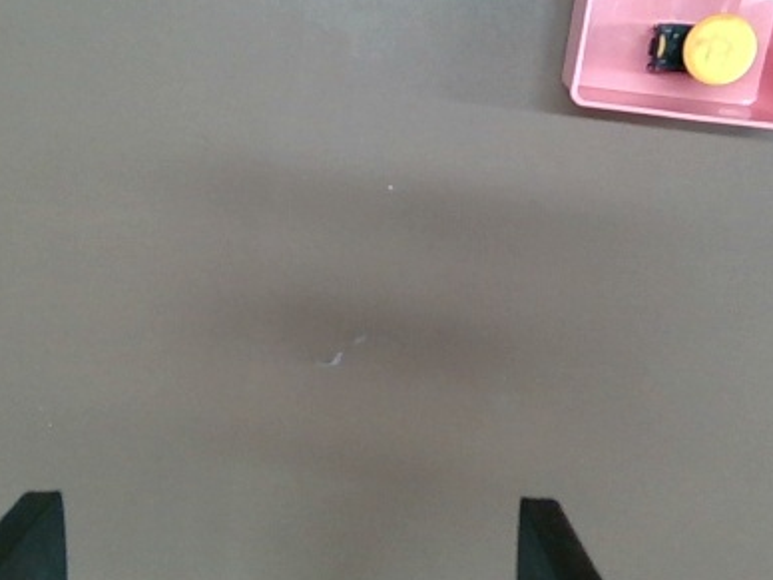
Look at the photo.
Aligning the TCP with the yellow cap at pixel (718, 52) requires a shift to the right.
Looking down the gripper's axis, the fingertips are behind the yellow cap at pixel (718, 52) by 279 millimeters.
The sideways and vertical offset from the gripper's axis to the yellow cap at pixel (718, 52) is 219 millimeters right and 131 millimeters up.
